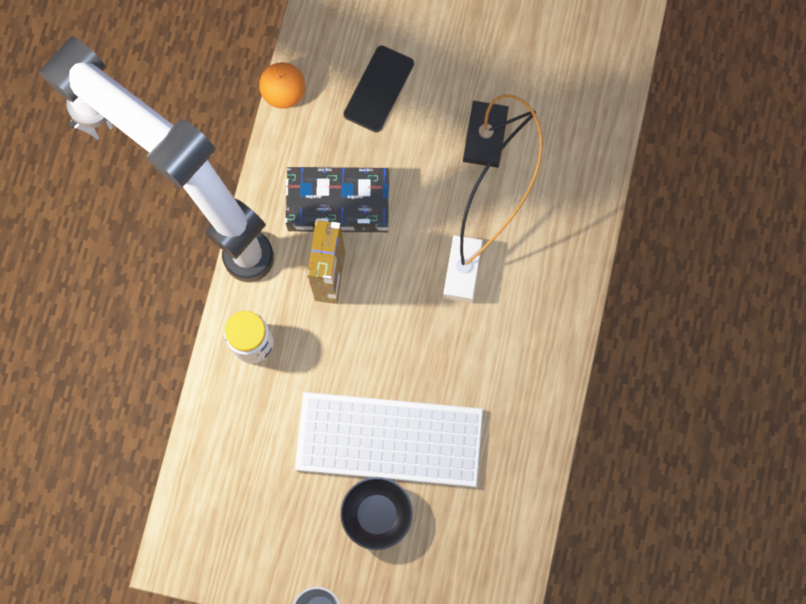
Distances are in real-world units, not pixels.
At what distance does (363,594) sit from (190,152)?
0.797m

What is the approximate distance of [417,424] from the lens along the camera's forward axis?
7.291 feet

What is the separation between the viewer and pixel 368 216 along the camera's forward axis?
2258 mm

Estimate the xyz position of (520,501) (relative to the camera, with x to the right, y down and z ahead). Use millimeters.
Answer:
(195, 329, 2212)

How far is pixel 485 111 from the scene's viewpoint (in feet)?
7.642

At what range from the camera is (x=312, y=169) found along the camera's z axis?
2275 millimetres

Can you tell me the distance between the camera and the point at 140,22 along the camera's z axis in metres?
3.308

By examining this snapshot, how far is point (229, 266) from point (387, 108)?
15.56 inches

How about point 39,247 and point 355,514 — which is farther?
point 39,247

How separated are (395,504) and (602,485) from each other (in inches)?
38.71

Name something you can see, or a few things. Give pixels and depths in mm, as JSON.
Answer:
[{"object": "phone", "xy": [379, 89], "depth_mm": 2357}, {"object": "box", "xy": [326, 262], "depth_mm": 2103}]

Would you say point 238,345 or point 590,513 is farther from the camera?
point 590,513

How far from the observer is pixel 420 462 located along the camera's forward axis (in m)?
2.209

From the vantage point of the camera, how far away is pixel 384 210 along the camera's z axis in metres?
2.260

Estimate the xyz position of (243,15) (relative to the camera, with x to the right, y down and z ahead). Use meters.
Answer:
(-0.396, -0.709, 3.311)

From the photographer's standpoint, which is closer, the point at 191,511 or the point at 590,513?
the point at 191,511

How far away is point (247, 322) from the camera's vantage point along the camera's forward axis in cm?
216.0

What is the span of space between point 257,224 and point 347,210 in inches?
8.41
